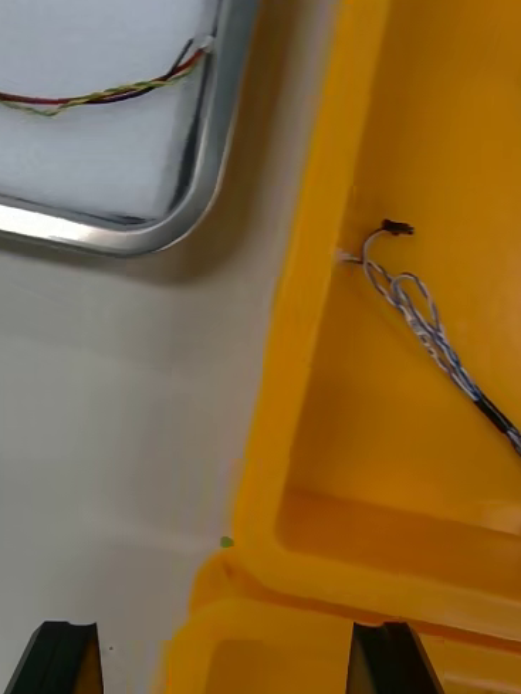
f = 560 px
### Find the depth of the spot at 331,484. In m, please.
0.255 m.

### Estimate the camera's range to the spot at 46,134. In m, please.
0.248 m.

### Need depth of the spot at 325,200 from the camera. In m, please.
0.186 m.

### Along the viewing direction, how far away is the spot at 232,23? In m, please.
0.228 m.

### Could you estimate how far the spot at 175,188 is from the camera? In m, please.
0.248 m.

